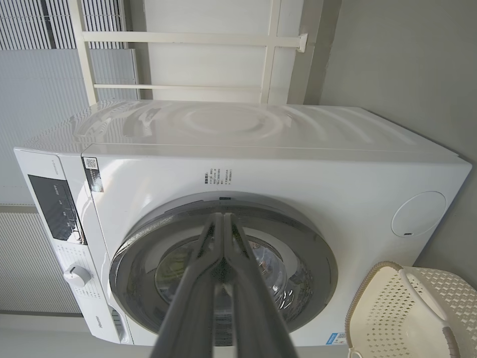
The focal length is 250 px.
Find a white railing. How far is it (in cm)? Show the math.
Position in the image: (268, 40)
Edge pixels: (77, 52), (274, 52)
Apparent size = 274 - 77 = 197 px
True size: about 81.6 cm
Distance = focal length * true size / apparent size = 250 * 81.6 / 197 = 103.6 cm
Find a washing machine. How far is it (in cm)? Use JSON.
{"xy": [337, 185], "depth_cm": 43.3}
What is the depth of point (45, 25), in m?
1.027
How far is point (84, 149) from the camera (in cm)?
41.8
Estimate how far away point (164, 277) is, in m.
0.507
